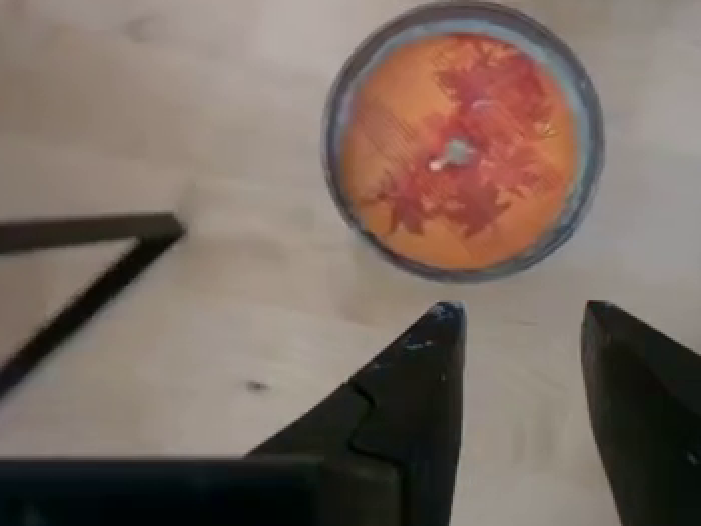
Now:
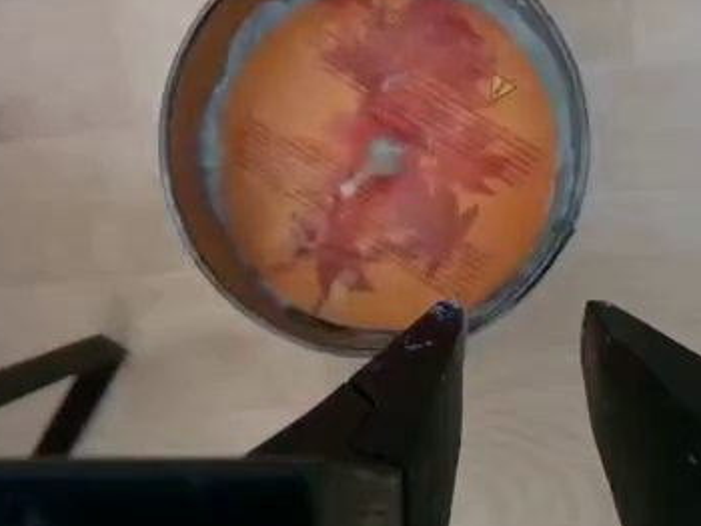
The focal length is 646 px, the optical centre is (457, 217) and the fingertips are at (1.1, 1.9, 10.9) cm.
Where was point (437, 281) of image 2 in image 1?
[469, 242]
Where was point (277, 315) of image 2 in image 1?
[357, 231]
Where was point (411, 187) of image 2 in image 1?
[470, 176]
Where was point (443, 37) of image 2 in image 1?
[521, 86]
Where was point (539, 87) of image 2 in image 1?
[574, 138]
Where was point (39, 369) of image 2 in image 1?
[114, 226]
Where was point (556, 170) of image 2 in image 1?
[567, 194]
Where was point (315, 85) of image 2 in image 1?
[426, 89]
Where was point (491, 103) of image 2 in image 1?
[539, 138]
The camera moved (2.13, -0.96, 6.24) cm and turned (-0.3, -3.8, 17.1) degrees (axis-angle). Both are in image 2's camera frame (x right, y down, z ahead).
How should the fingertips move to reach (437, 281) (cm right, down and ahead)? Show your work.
Match in image 1: (469, 242)
Lens distortion: small
With the camera's turn undone = (469, 242) rotated by (0.3, 3.8, -17.1) degrees = (518, 228)
Disparity in x = 518 - 437 = 81 px
Pixels from centre = 518 - 457 = 61 px
Depth = (focal length * move right - pixels from centre * move ahead) / disparity = (646 * 2.13 - 61 * 6.24) / 81 = (1375.98 - 380.64) / 81 = 995.34 / 81 = 12.3 cm
Right of the camera = (x - centre x) * depth / focal length = (437 - 457) * 12.3 / 646 = -0.4 cm
Down from the camera = (y - centre y) * depth / focal length = (281 - 217) * 12.3 / 646 = 1.2 cm
From the fingertips = (right, down, depth) - fingertips = (-0.4, 1.2, 12.3) - (1.1, 1.9, 10.9) = (-1.5, -0.7, 1.4) cm
Between the fingers? no
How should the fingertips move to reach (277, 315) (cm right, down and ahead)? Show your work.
Match in image 1: (357, 231)
Lens distortion: small
With the camera's turn undone = (357, 231) rotated by (0.3, 3.8, -17.1) degrees = (408, 250)
Disparity in x = 408 - 277 = 131 px
Pixels from centre = 408 - 457 = -49 px
Depth = (focal length * move right - pixels from centre * move ahead) / disparity = (646 * 2.13 - (-49) * 6.24) / 131 = (1375.98 - (-305.76)) / 131 = 1681.74 / 131 = 12.8 cm
Right of the camera = (x - centre x) * depth / focal length = (277 - 457) * 12.8 / 646 = -3.6 cm
Down from the camera = (y - centre y) * depth / focal length = (315 - 217) * 12.8 / 646 = 1.9 cm
From the fingertips = (right, down, depth) - fingertips = (-3.6, 1.9, 12.8) - (1.1, 1.9, 10.9) = (-4.7, 0.0, 1.9) cm
Between the fingers? no
